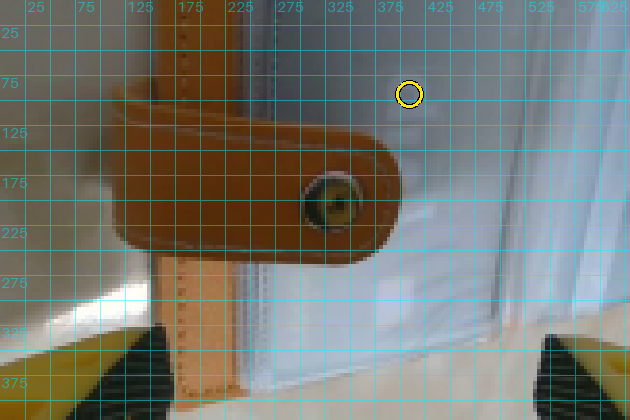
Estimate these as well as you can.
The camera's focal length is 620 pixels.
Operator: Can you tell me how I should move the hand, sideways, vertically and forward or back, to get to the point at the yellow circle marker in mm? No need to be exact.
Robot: 9mm to the right, 30mm up and 34mm forward
